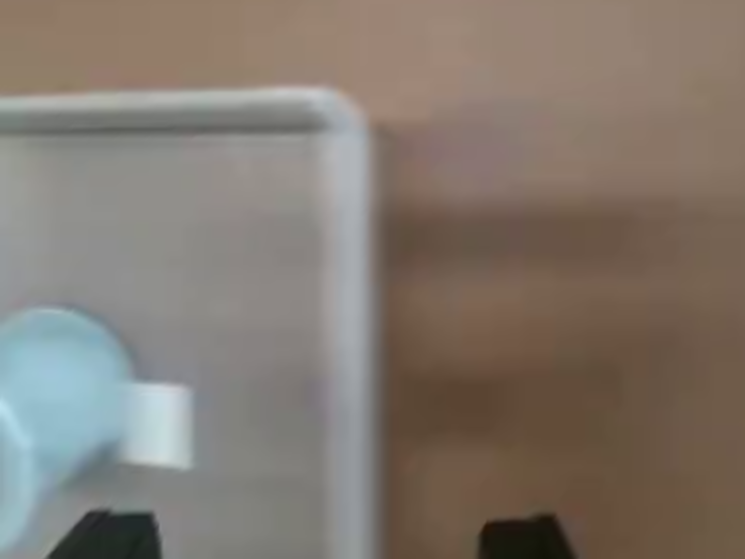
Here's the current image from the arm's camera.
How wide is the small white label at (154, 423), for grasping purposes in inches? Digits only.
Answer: 1.4
